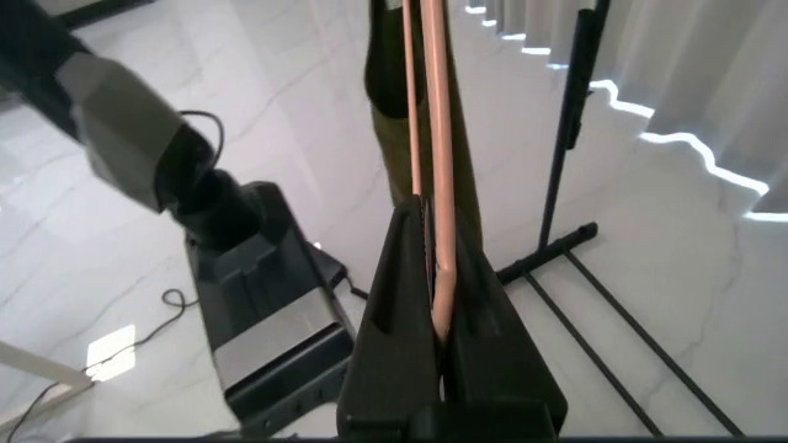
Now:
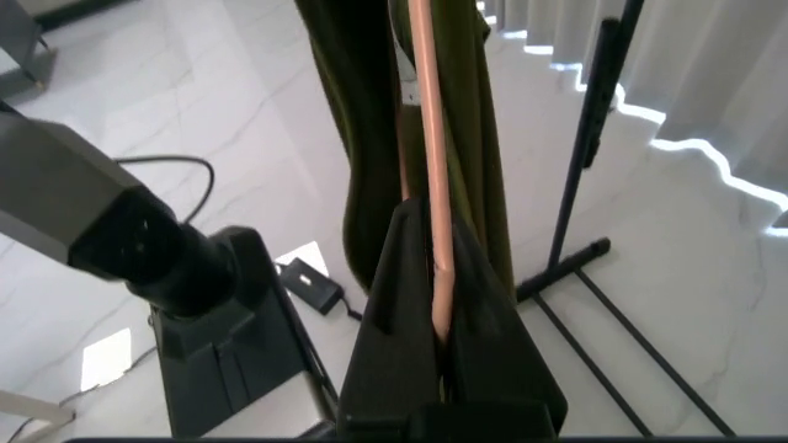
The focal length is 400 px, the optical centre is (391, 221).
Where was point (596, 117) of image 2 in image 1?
[577, 100]
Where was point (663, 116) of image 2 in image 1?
[651, 111]
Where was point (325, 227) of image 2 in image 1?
[328, 217]
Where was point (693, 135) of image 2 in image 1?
[681, 129]
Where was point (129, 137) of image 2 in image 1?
hidden
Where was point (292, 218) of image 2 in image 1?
[299, 204]
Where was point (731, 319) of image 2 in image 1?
[709, 295]
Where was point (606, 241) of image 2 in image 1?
[594, 226]
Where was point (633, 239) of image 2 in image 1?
[620, 224]
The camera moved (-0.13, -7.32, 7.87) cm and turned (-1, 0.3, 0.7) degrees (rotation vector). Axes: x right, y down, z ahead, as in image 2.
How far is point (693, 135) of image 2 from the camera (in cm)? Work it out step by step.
Same point in image 1: (681, 129)
Lens distortion: small
Corrected for the turn = (681, 129) rotated by (1, -0.3, -0.7) degrees = (678, 118)
Parallax in y = 118 − 135 = -17 px
Pixels from centre = 118 − 221 = -103 px
Depth = (focal length × move down − pixels from centre × move ahead) ÷ parallax = (400 × (-7.32) − (-103) × 7.87) ÷ (-17) = (-2928 − (-810.61)) ÷ (-17) = -2117.39 ÷ (-17) = 124.6 cm
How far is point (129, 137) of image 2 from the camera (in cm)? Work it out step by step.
Same point in image 1: hidden, so can't triangulate
Depth by eye ≈ 190.7 cm
